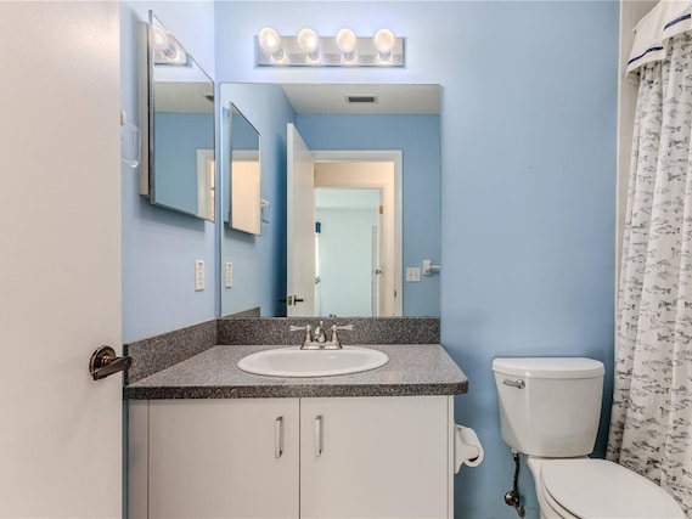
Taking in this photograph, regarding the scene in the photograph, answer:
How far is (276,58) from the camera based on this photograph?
1.71 metres

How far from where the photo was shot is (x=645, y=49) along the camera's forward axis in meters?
1.57

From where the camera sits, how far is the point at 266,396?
1119 millimetres

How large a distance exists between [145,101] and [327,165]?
77 cm

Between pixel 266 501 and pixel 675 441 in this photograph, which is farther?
pixel 675 441

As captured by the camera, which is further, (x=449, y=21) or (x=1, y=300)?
(x=449, y=21)

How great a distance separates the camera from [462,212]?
173 centimetres

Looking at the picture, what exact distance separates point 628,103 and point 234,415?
190 centimetres

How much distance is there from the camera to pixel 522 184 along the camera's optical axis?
5.67 feet

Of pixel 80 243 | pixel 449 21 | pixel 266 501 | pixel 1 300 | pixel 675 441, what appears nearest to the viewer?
pixel 1 300

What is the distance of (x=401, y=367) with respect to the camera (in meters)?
1.33

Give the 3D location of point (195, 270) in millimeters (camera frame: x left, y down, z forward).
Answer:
(561, 41, 1505)

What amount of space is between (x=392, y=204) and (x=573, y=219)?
0.75 meters

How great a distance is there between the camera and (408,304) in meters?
1.73

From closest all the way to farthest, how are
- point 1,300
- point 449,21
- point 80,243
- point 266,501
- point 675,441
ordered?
point 1,300 < point 80,243 < point 266,501 < point 675,441 < point 449,21

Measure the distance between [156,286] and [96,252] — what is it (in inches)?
19.3

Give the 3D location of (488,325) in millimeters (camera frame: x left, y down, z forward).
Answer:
(-590, 273, 1733)

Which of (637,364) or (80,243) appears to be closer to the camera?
(80,243)

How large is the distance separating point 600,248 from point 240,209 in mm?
1511

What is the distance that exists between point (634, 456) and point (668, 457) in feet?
0.53

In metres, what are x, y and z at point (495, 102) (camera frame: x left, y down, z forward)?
(-0.62, -0.65, 1.72)

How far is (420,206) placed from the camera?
1748mm

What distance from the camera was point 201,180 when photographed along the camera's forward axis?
1.51 metres
